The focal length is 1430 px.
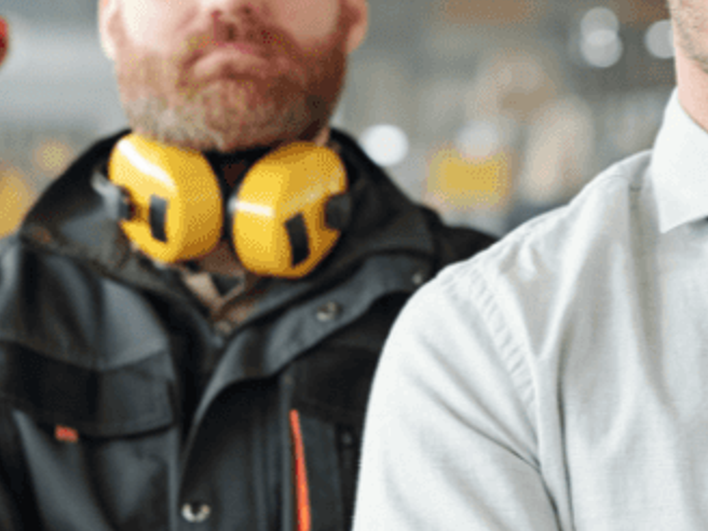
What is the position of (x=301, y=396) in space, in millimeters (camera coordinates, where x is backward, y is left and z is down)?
(-1743, 66, 156)

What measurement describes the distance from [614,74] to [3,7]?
13.6m

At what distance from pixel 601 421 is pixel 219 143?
0.66m

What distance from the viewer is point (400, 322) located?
1.48m

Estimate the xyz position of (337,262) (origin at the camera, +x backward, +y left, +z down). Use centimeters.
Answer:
(-183, 2, 0)

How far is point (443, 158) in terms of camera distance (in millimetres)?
7878

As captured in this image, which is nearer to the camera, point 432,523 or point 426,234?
point 432,523

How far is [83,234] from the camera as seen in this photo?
73.3 inches

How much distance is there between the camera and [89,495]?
5.74 feet

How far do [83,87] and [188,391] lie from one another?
48.1 feet

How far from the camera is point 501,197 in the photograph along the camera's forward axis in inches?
305

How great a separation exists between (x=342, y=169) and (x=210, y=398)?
1.11 ft

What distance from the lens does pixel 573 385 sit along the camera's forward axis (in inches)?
55.2

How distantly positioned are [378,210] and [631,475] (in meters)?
0.62

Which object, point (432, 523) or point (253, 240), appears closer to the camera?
point (432, 523)

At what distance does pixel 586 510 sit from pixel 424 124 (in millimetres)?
18090

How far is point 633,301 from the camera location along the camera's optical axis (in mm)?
1444

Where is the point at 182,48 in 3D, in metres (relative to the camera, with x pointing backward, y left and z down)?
(-1.82, 0.22, -0.28)

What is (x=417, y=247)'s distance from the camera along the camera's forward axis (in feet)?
6.05

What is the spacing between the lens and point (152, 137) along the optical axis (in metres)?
1.84
